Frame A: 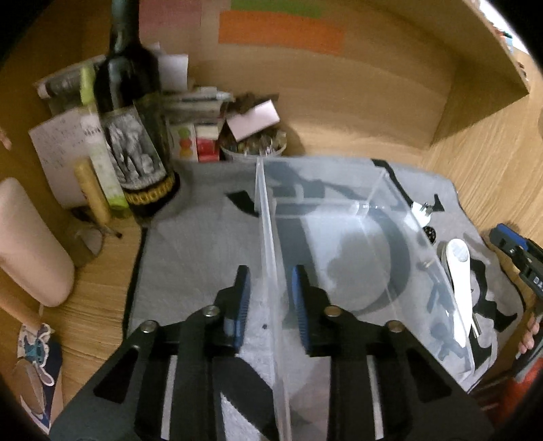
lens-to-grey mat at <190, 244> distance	9 inches
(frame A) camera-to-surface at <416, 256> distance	7 inches
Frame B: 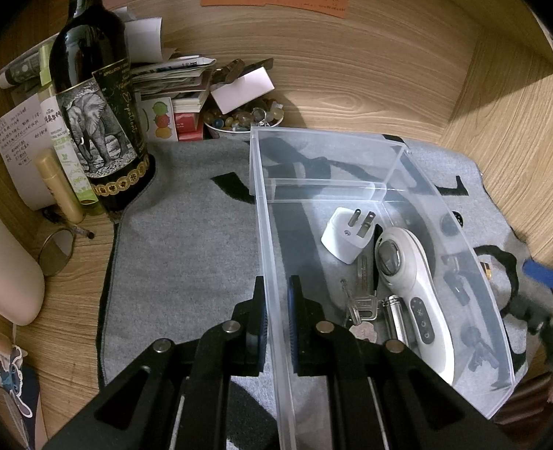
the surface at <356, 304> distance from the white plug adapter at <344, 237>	2 inches
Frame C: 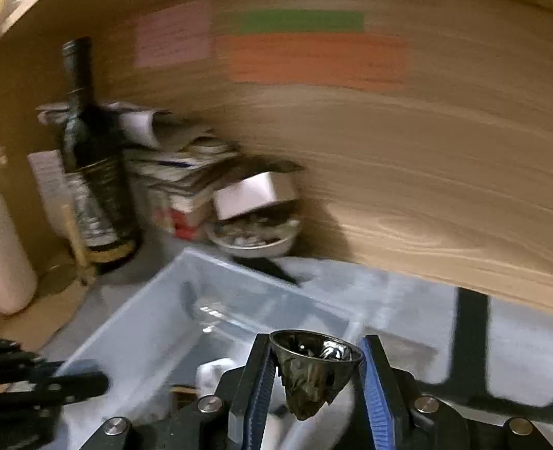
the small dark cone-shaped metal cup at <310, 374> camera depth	4 inches
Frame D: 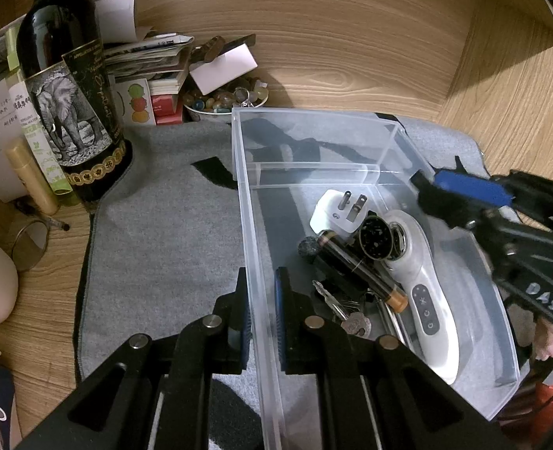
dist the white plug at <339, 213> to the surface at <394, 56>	14 inches
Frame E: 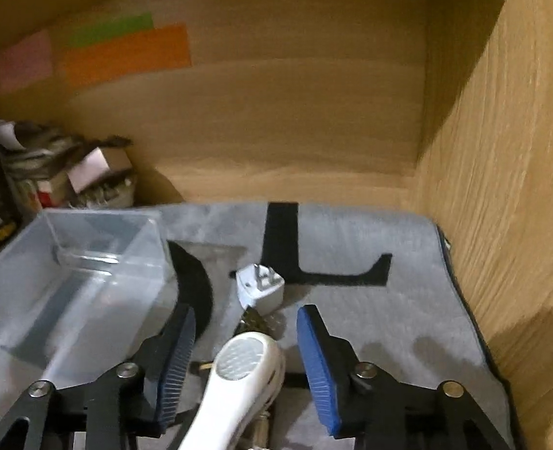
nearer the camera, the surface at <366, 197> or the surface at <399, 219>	The surface at <399, 219>
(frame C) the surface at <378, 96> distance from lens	12 inches
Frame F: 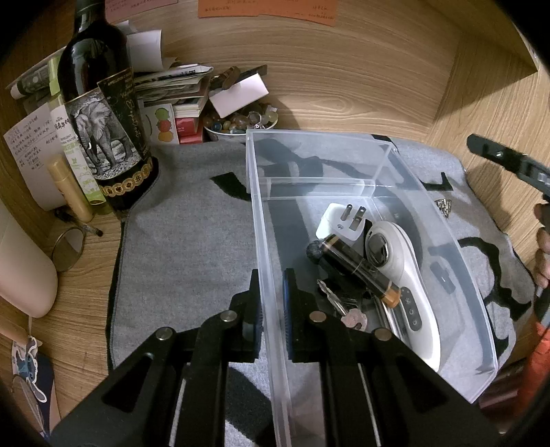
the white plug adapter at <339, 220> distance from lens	7 inches
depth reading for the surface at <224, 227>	8 inches
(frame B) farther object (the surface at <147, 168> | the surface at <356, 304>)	The surface at <147, 168>
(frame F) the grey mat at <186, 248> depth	7 inches
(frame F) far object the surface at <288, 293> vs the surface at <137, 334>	The surface at <137, 334>
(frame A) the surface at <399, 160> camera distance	18 inches
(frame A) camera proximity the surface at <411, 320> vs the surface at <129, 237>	The surface at <411, 320>
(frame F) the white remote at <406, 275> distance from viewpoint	6 inches
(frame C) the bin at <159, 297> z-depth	10 inches
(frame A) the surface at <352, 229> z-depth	10 inches
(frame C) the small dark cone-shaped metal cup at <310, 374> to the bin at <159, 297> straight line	8 inches
